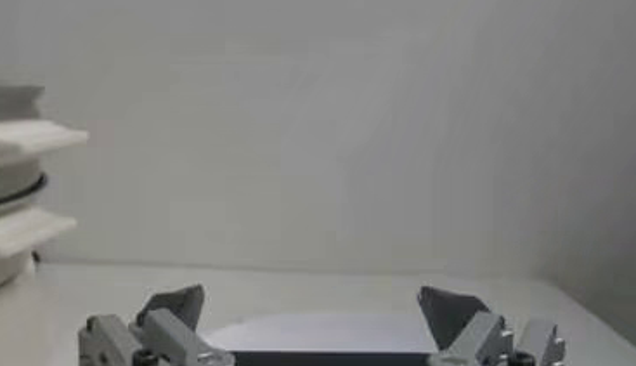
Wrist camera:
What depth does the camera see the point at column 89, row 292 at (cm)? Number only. 60
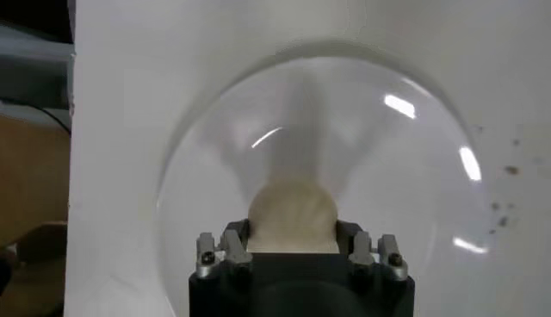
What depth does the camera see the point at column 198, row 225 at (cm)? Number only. 27
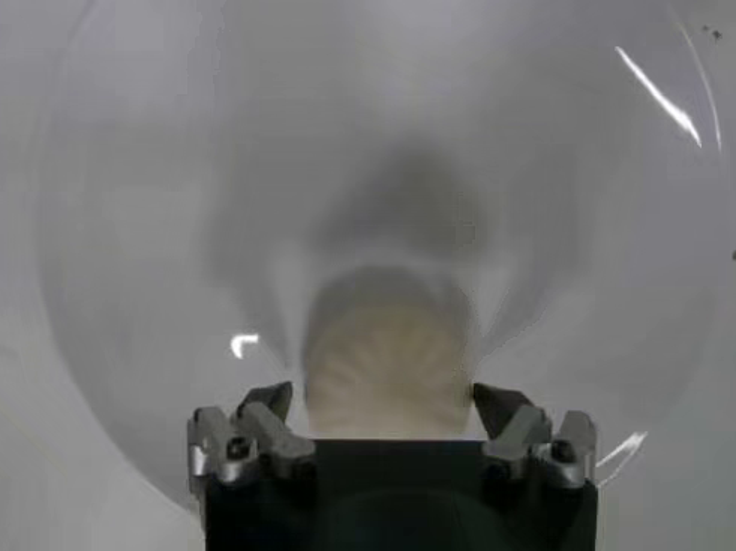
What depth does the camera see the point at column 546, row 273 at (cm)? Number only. 25
